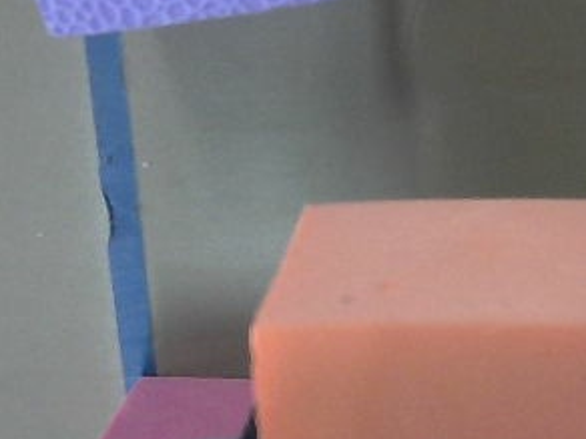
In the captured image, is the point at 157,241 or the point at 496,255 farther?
the point at 157,241

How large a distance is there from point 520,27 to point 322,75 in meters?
0.054

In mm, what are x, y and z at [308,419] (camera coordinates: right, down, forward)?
(2, 22, 107)

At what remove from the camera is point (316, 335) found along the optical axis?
104 millimetres

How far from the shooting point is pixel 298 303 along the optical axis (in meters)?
0.110

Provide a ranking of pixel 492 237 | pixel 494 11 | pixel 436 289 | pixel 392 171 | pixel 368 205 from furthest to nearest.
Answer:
pixel 392 171
pixel 494 11
pixel 368 205
pixel 492 237
pixel 436 289

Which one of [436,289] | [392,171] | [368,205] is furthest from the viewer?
[392,171]

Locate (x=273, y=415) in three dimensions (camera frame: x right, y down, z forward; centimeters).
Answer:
(-0.2, 2.2, 10.7)

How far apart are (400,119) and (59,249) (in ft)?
0.346

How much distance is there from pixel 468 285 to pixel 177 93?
0.160 m

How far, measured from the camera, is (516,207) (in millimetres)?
153

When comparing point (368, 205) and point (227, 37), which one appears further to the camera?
point (227, 37)

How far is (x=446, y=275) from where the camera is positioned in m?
0.118

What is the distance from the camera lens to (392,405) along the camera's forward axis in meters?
0.105

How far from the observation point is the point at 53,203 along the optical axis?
27.7 cm

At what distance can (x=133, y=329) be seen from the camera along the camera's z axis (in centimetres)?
28.7

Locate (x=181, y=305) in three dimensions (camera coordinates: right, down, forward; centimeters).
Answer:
(-3.2, 2.5, 28.2)

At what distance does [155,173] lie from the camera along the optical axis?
0.881 feet

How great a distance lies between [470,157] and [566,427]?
154 mm

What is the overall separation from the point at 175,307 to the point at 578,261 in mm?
177

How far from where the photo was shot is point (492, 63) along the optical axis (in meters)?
0.241

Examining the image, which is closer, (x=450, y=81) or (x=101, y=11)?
(x=101, y=11)
